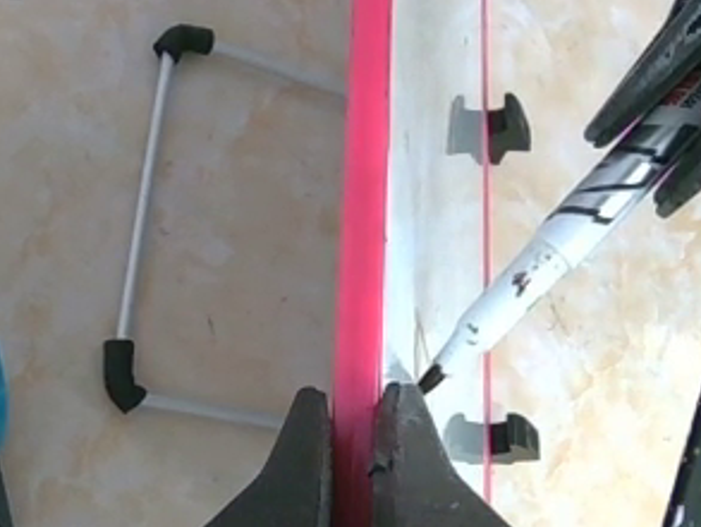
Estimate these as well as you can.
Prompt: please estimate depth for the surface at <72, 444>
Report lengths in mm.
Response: about 353 millimetres

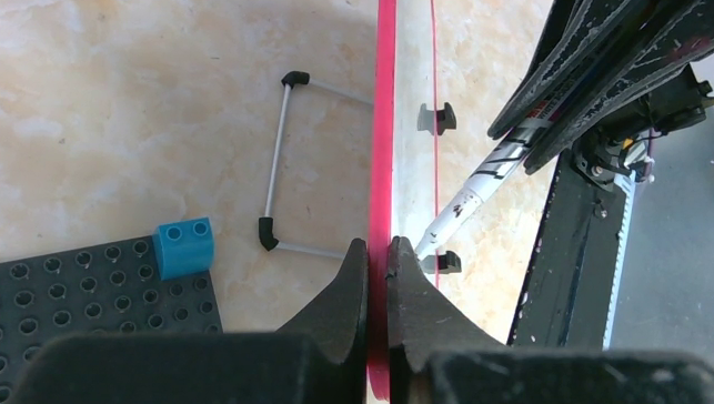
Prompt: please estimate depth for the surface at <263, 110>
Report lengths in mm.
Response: about 398 millimetres

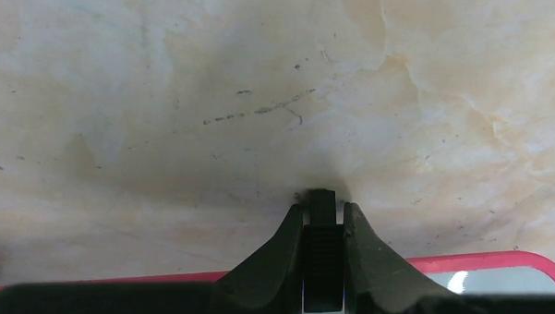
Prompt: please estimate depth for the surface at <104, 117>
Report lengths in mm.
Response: about 114 millimetres

